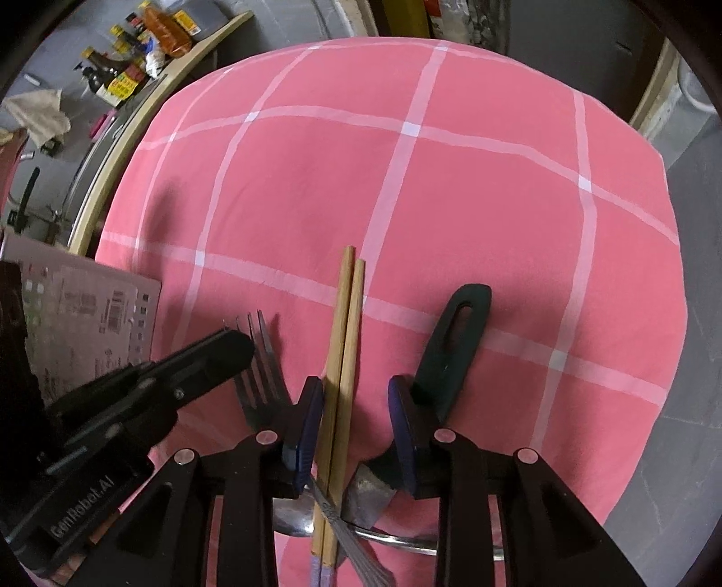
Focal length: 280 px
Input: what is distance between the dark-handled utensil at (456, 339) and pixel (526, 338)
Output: 28 mm
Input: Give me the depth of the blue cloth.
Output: I can't tell, because I don't see any blue cloth.
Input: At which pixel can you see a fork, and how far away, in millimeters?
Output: (260, 361), 118 mm
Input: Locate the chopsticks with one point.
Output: (339, 343)
